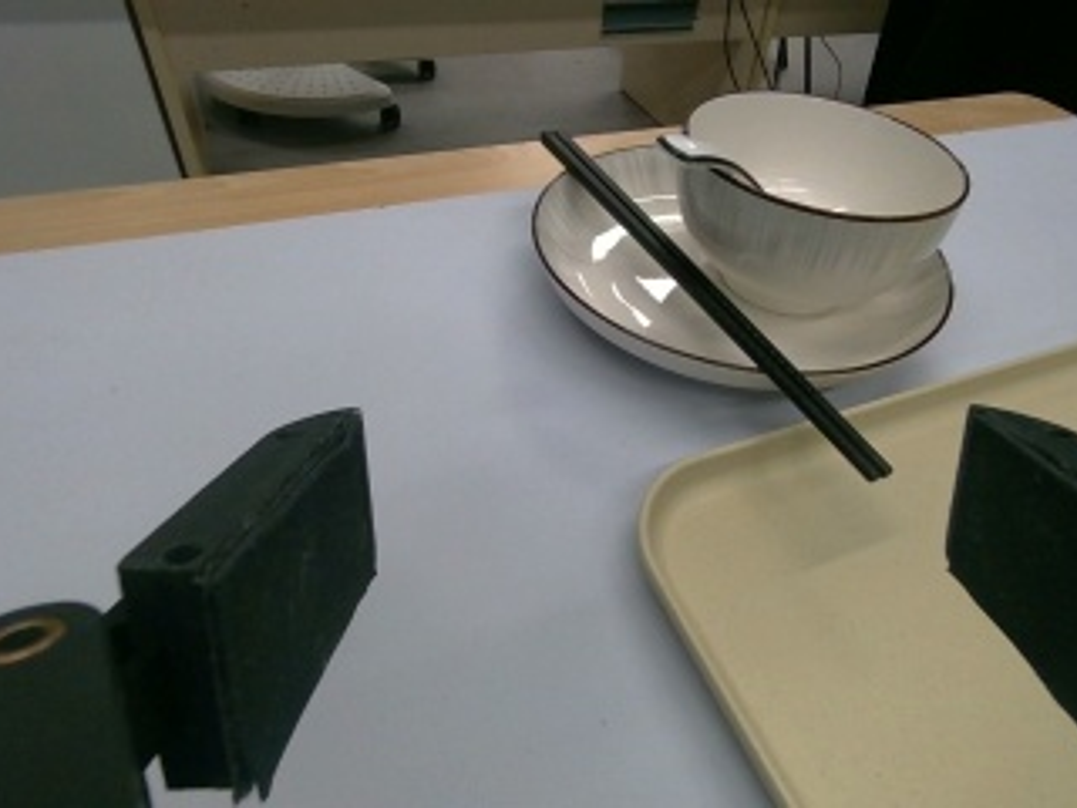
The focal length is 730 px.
**Question:** How far back from the lens is the beige tray at x=890, y=708? (in inches)
**Answer:** 7.8

**Question:** What's the z-distance of the thin black chopstick at x=725, y=314 from the camera? (in inches)
**Answer:** 9.9

**Question:** Any idea how wide the bowl at x=816, y=240 is? (in inches)
**Answer:** 3.9

**Question:** Tell me how far into the scene the bowl at x=816, y=240 sits, measured from the camera. (in inches)
**Answer:** 10.2

**Question:** camera to the plate at x=617, y=291 distance pls
(in inches)
**Answer:** 12.7

